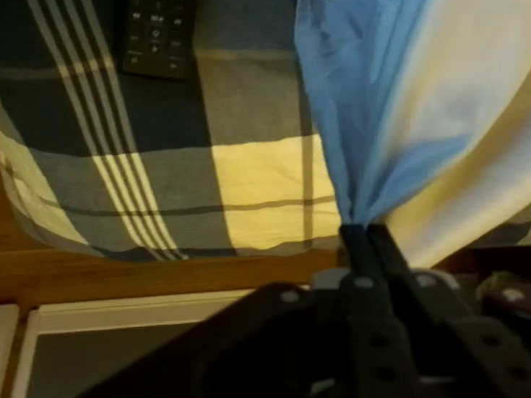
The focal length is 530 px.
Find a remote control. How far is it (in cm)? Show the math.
Position in the image: (159, 27)
Edge pixels: (127, 7), (193, 13)
Apparent span = √((193 − 127)² + (13 − 7)²) = 66 px
True span ≈ 4.2 cm
Depth = focal length × true span ÷ apparent span = 530 × 4.2 ÷ 66 = 33.7 cm
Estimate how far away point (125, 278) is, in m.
1.703
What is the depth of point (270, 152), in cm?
45.3
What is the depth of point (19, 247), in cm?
151.7
